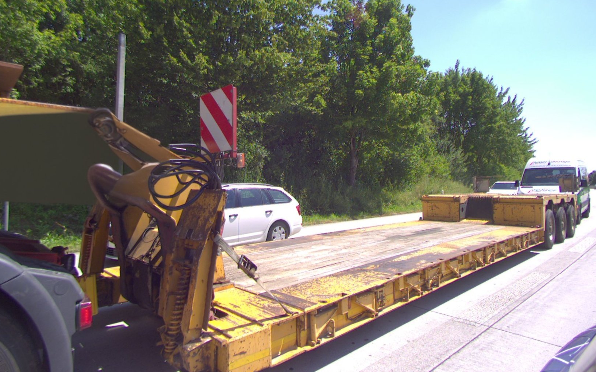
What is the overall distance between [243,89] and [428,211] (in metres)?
8.73

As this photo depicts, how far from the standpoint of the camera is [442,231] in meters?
7.12

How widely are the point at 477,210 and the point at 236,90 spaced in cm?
894

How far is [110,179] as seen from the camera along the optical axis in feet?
6.67

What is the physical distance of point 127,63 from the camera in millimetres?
2326

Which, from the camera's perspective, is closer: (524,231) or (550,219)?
(524,231)

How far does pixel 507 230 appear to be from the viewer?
715 cm

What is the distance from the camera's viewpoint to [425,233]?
6.73 meters

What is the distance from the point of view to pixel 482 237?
6331mm

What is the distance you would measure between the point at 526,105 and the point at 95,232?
45801 mm

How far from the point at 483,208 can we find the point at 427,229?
3.11 meters

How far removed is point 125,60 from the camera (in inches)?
90.9

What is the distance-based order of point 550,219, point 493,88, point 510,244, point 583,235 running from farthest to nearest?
point 493,88
point 583,235
point 550,219
point 510,244

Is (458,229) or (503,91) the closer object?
(458,229)

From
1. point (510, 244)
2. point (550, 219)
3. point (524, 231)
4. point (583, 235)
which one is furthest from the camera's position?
point (583, 235)

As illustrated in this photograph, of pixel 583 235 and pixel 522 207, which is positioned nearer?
pixel 522 207

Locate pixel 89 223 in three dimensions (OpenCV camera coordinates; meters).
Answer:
(-2.28, 0.40, 3.81)

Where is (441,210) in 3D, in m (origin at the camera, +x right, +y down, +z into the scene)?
(3.74, 0.62, 9.83)

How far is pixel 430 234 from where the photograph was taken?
21.9 feet

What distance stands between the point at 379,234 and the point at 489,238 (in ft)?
5.68

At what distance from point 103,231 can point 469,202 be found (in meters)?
8.82

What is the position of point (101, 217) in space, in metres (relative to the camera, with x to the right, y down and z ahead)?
(-2.07, 0.32, 3.69)

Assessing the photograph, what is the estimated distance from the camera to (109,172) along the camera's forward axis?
197cm
